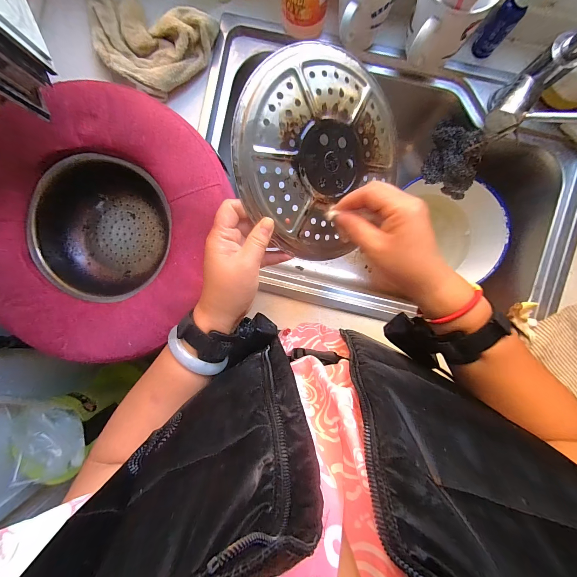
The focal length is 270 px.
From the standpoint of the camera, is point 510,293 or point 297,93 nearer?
point 297,93

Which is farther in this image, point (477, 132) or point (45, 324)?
point (477, 132)

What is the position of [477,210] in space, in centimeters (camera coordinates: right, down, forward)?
(42.6, -17.7, 61.0)

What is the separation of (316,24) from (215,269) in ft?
1.543

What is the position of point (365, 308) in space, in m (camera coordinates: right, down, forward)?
(0.139, 0.036, 0.488)

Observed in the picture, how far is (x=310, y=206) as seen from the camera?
0.289 m

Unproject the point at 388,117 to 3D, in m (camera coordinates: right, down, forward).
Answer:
(0.115, -0.196, 0.311)

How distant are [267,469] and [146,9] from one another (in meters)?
0.703

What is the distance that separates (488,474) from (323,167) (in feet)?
0.907

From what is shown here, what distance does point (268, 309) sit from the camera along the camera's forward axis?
45.7cm

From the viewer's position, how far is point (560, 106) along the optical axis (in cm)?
46.0

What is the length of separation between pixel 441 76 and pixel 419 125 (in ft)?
0.404

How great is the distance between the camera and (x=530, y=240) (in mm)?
518

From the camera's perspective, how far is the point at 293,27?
43.6 cm

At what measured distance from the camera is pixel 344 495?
167 millimetres

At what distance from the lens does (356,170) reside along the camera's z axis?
30.3 cm

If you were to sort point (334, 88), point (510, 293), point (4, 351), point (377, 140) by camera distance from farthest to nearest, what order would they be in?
point (4, 351) > point (510, 293) > point (377, 140) > point (334, 88)

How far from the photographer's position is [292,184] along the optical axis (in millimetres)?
275

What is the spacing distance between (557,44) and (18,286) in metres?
0.797

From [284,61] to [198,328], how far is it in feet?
0.859

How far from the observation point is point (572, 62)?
1.142 ft

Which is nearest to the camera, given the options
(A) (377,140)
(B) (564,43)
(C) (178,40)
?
(A) (377,140)

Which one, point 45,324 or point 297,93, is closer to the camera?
point 297,93
